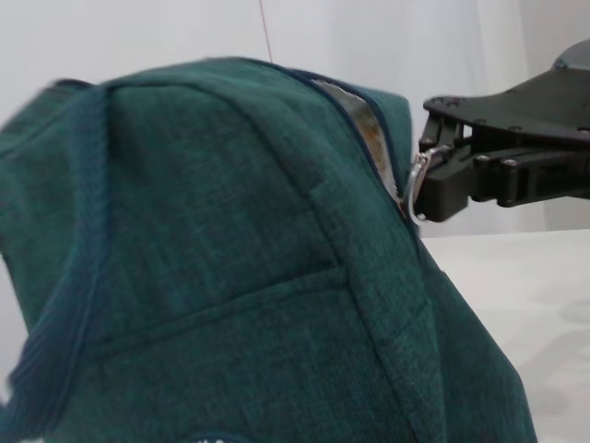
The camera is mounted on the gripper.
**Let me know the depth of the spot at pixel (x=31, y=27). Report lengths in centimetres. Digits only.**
38.9

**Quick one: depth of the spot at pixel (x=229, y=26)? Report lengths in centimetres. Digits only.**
54.0

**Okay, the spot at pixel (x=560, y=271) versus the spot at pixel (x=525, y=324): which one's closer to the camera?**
spot at pixel (x=525, y=324)

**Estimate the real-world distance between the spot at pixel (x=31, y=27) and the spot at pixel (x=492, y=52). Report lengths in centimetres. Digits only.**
94.0

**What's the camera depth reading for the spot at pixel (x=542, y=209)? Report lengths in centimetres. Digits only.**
134.7

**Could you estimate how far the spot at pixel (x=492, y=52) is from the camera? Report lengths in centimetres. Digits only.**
110.6

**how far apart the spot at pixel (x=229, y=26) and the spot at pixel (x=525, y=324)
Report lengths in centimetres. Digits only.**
39.8

